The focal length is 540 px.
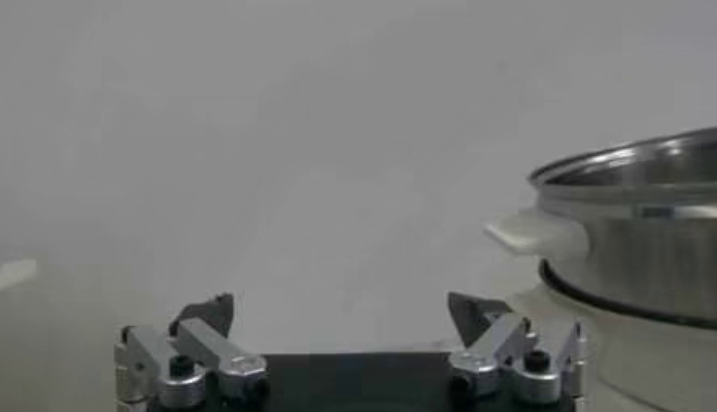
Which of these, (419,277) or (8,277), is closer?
(8,277)

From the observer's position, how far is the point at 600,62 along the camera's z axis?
0.641 m

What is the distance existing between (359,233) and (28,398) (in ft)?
1.704

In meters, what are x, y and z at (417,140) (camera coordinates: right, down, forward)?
(0.071, -0.080, 0.661)

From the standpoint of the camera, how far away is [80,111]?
674 mm

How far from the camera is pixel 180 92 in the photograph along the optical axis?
66.5 cm

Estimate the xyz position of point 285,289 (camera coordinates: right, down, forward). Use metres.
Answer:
(-0.095, 0.106, 0.691)

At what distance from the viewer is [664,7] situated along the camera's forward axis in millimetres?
630

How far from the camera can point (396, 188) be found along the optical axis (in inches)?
26.34

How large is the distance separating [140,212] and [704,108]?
0.698m

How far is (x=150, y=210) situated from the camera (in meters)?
0.685

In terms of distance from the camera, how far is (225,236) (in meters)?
0.686

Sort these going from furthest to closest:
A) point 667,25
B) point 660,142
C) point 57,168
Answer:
point 57,168
point 667,25
point 660,142

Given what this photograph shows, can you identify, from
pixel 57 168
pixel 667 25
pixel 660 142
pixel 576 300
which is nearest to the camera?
pixel 576 300

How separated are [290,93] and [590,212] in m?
0.429

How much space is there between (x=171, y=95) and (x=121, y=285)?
263mm

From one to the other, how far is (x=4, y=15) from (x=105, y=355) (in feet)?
1.571

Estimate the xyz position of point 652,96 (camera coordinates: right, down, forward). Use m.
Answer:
(0.341, -0.128, 0.644)

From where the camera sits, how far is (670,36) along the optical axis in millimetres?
634

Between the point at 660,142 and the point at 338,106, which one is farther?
the point at 338,106

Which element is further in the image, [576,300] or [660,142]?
[660,142]

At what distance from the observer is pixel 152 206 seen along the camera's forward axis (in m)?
0.684

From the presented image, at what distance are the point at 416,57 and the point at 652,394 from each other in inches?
17.52
